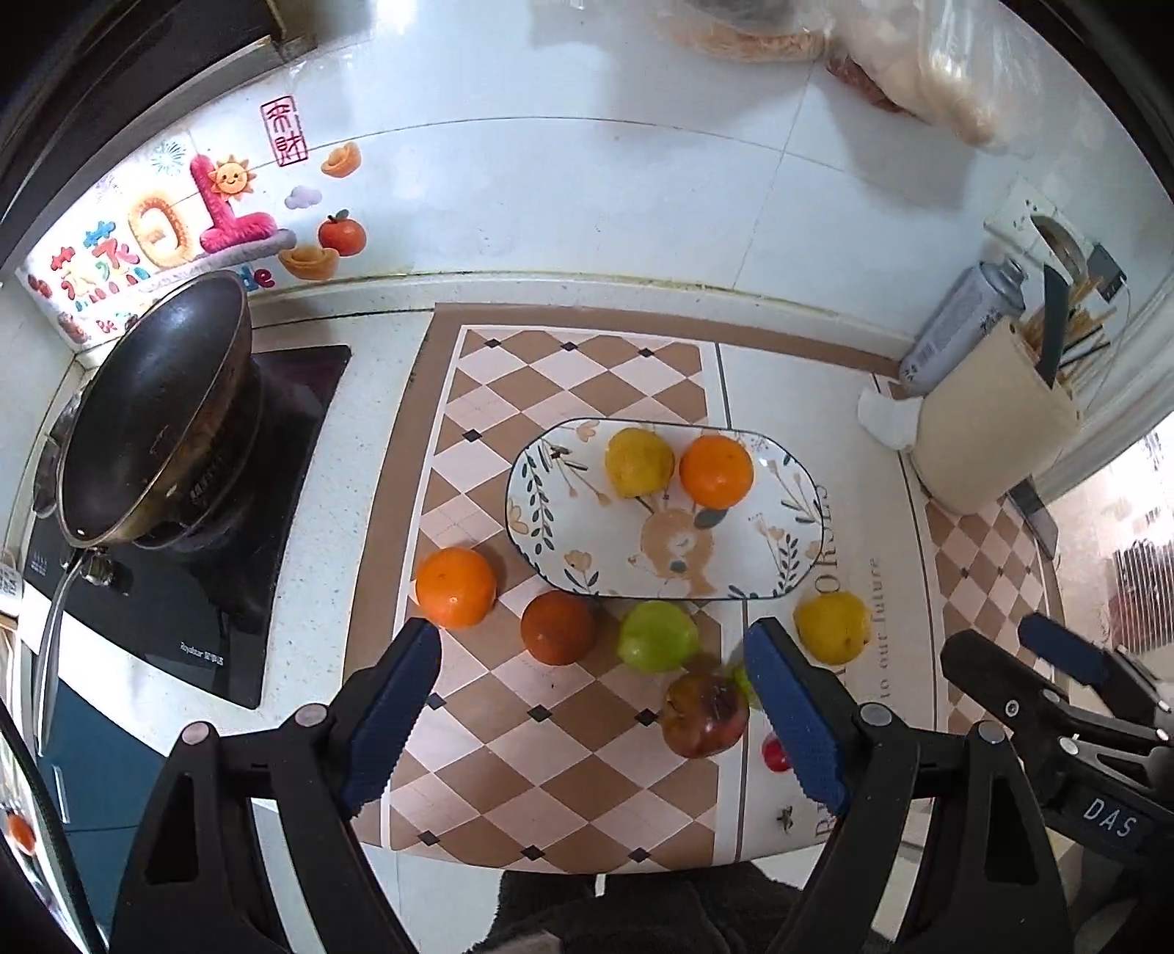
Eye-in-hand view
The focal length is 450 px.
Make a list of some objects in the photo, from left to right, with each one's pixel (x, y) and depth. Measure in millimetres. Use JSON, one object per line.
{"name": "small red fruit", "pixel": [340, 232], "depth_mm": 380}
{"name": "orange fruit", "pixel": [456, 588], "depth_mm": 314}
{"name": "orange fruit", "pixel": [558, 627], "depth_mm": 302}
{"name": "white patterned oval plate", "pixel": [565, 516], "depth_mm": 380}
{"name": "yellow lemon", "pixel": [638, 462], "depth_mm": 348}
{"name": "green apple", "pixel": [656, 636], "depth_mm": 303}
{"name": "dark red apple", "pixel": [701, 715], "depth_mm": 272}
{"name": "orange fruit", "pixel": [716, 471], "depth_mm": 354}
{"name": "dark red apple", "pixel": [775, 758], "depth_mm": 293}
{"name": "yellow lemon", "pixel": [835, 628], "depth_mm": 306}
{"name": "white crumpled tissue", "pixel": [894, 423], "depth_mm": 447}

